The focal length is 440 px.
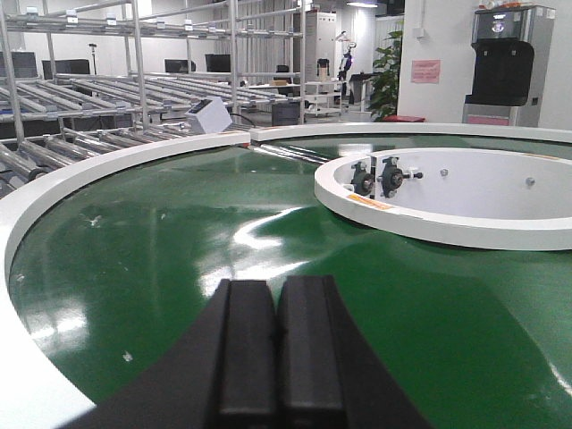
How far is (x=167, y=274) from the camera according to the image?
1.750 feet

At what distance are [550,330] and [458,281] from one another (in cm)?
10.9

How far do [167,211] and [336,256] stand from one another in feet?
1.074

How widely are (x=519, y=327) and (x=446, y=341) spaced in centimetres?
8.2

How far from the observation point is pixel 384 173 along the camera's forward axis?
1072mm

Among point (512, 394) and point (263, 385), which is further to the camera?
point (512, 394)

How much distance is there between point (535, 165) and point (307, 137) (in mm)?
706

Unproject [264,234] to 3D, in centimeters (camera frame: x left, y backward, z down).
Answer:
(1.8, -65.9, 6.0)

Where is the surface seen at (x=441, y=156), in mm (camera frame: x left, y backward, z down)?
(-413, -1113, -95)

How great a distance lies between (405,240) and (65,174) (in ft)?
2.121

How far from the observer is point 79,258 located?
57.6 cm

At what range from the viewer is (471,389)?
13.68 inches

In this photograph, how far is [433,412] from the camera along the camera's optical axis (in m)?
0.325

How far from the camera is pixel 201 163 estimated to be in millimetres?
1134

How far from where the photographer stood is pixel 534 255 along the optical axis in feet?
1.908

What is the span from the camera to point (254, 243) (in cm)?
62.8

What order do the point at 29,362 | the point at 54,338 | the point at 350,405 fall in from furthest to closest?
the point at 54,338
the point at 29,362
the point at 350,405

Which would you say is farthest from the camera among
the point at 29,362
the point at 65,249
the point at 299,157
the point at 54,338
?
the point at 299,157

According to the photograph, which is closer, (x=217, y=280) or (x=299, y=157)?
(x=217, y=280)

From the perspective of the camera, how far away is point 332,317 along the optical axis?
0.100 metres

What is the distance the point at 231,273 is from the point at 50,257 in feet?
0.796

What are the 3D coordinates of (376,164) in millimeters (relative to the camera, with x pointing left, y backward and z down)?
(-239, -1058, -71)
